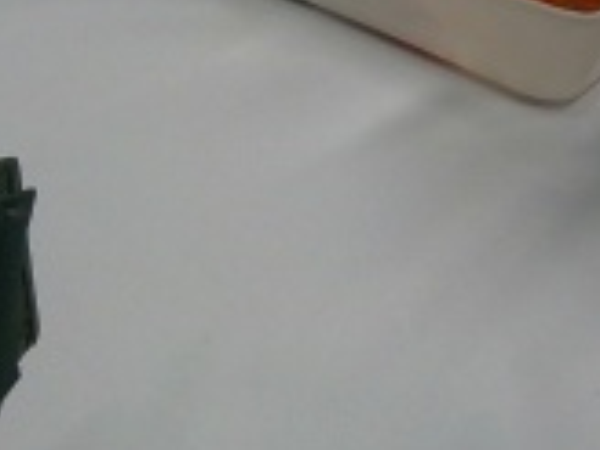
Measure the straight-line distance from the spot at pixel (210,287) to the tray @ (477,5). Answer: about 192 millimetres
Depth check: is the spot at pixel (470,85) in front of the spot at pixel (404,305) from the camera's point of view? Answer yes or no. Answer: no
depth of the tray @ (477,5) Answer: about 357 millimetres
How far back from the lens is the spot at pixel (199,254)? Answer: about 269 millimetres
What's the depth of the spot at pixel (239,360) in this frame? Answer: about 236 millimetres
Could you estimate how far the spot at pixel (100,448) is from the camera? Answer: about 209 millimetres
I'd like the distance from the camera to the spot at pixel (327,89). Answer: about 364 millimetres
